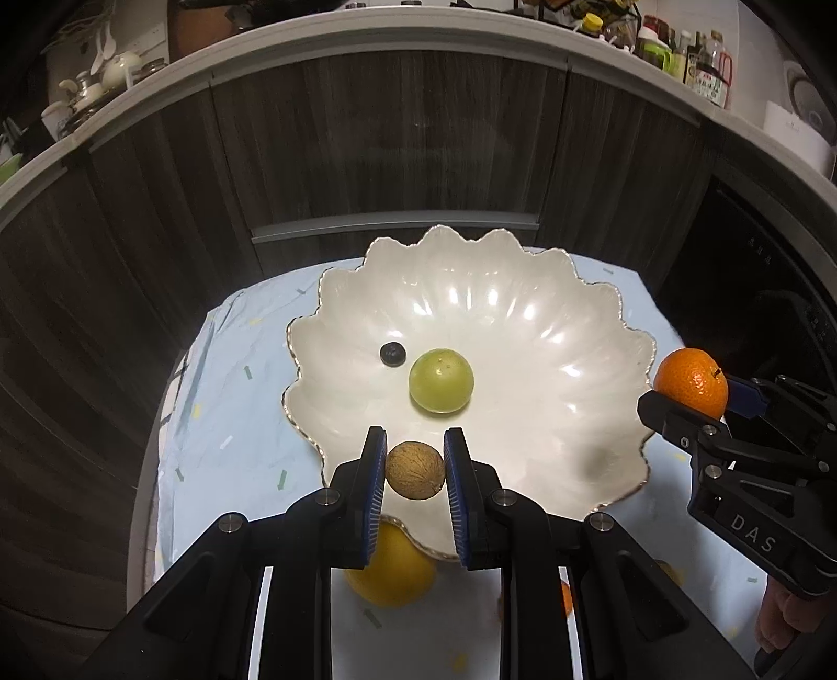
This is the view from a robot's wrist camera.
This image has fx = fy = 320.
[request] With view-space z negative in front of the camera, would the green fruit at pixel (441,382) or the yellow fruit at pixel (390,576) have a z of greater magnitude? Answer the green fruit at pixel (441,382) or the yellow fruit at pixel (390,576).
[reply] the green fruit
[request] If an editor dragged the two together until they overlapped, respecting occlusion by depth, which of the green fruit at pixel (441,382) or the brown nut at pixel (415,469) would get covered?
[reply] the green fruit
